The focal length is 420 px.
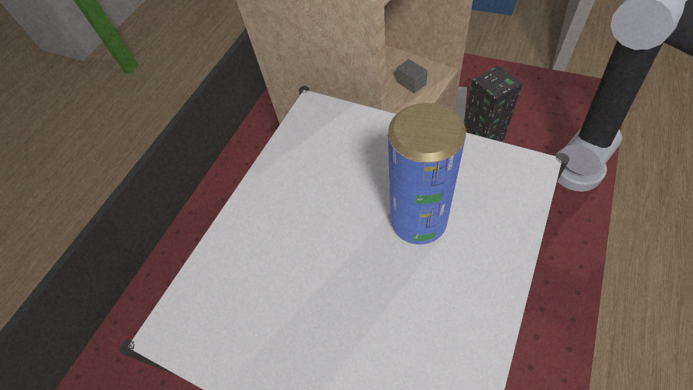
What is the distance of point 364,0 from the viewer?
41.6 cm

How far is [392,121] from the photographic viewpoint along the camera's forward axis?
295 mm

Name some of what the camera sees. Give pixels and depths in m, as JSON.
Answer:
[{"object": "box", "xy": [492, 104], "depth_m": 0.869}, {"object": "block", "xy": [411, 76], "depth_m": 0.716}, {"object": "can", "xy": [423, 169], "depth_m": 0.284}]

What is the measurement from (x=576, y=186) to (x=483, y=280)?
698 mm

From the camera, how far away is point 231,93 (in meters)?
1.226

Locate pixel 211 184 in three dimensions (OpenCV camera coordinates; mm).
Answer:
(-343, -26, 1066)

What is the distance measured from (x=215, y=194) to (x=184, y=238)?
0.431ft

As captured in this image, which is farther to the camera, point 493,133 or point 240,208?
point 493,133

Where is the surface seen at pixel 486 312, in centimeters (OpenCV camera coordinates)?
(11.6, 9.7, 34.8)

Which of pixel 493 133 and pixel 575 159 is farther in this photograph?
pixel 493 133

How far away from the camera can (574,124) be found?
105.0cm

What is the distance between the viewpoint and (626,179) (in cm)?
163.4

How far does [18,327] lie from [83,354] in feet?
0.417

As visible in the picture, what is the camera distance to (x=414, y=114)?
0.294 m

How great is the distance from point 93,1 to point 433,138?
2287mm

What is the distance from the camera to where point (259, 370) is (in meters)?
0.342

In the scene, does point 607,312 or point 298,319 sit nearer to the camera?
point 298,319

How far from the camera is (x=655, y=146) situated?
170.1 cm
